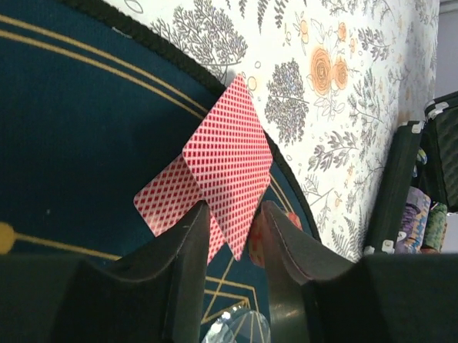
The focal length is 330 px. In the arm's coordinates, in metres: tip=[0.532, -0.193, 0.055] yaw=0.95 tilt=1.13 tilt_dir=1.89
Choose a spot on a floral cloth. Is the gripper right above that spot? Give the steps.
Floral cloth: pixel (325, 35)
Where the gripper would land: (191, 196)
Error right in the picture ~ 0.153 m
Error up in the picture ~ 0.119 m
Picture right, in the arm's axes = (cos(yaw), sin(yaw)) = (cos(0.95), sin(0.95)) = (0.582, 0.813)
Picture up, in the arm's axes = (-sin(yaw), cos(yaw)) = (-0.813, 0.582)
Move = error right * picture right + error up * picture up = 0.153 * (0.582, 0.813) + 0.119 * (-0.813, 0.582) = (-0.008, 0.194) m
New position = tip + move = (0.532, -0.193) + (-0.008, 0.194) = (0.524, 0.001) m
Distance to move = sqrt((-0.008)**2 + 0.194**2) = 0.194 m
Lined up (within 0.02 m)? 0.194 >= 0.02, so no
